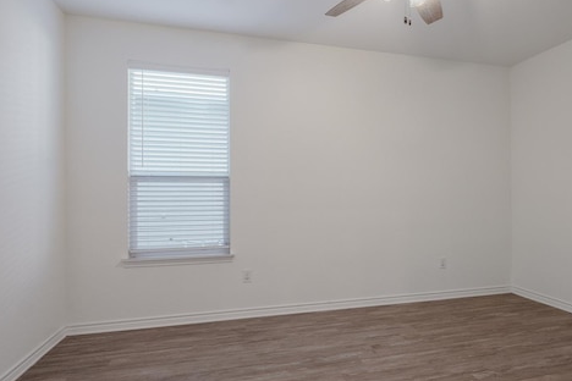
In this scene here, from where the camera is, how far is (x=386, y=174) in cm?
355

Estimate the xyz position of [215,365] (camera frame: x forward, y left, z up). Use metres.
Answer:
(2.36, 0.47, -1.21)

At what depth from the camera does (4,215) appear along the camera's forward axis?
7.23 ft

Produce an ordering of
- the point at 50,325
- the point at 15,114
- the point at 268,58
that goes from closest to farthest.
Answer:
1. the point at 15,114
2. the point at 50,325
3. the point at 268,58

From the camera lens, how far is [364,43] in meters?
3.32

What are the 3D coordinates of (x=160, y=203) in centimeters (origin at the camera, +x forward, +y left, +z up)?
(314, 110, -12)

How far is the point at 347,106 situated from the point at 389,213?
1.21 m

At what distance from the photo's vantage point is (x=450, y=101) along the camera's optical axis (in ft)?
12.1

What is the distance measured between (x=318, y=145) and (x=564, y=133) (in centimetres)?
249

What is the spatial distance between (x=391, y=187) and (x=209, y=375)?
244 centimetres

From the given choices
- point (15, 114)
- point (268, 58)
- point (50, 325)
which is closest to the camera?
point (15, 114)

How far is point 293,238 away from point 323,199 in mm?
491

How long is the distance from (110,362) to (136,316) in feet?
1.98

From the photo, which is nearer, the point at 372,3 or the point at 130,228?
the point at 372,3

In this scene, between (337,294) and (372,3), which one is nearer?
(372,3)

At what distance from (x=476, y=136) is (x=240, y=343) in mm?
3328

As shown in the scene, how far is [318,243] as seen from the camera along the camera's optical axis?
339 centimetres

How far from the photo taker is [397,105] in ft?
11.8

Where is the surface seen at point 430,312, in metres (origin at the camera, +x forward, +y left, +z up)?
(3.25, -1.46, -1.22)

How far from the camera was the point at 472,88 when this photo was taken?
3.75m

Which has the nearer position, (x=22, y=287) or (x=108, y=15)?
(x=22, y=287)

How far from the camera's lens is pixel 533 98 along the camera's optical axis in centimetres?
353

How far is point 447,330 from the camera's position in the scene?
9.15 ft
